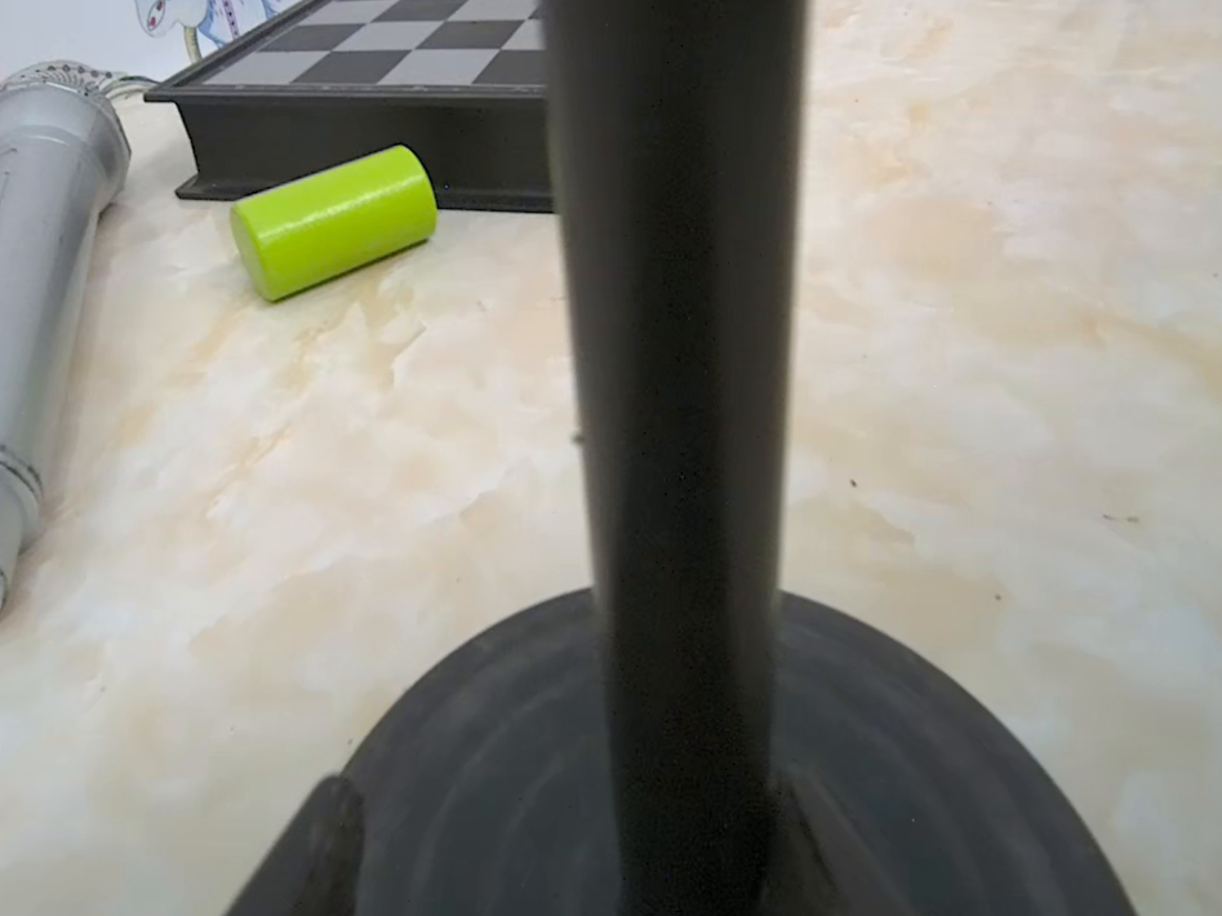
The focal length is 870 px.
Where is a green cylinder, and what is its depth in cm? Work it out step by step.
Location: (342, 216)
Opposite edges: (242, 257), (428, 181)
Span in the image = √((428 - 242)² + (257 - 181)²) = 201 px
Actual span ≈ 6.0 cm
Distance = focal length × actual span / span in the image = 870 × 6.0 / 201 = 26.0 cm
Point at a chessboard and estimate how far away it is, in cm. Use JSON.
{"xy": [412, 54], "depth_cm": 33.3}
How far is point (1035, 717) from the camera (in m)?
0.14
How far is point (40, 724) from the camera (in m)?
0.16
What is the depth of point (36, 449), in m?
0.19
